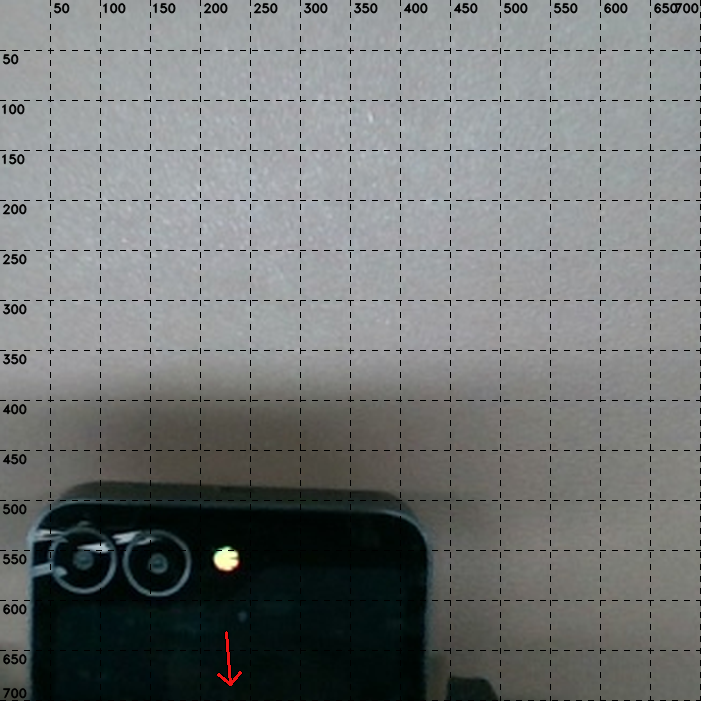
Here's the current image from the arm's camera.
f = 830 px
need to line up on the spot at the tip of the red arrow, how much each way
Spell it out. Six millimetres to the right and eleven millimetres up
